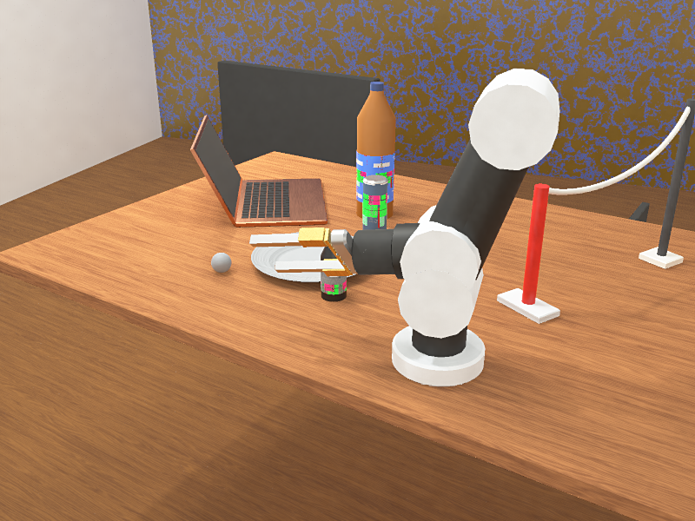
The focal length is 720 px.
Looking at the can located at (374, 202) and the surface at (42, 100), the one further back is the surface at (42, 100).
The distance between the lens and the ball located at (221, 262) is 1.40 m.
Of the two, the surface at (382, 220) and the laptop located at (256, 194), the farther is the laptop located at (256, 194).
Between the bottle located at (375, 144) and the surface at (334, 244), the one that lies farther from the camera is the bottle located at (375, 144).
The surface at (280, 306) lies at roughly 1.30 m from the camera.
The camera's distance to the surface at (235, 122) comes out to 3.42 m.
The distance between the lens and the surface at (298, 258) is 1.48 m.
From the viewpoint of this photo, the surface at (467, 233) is 0.99 m away.
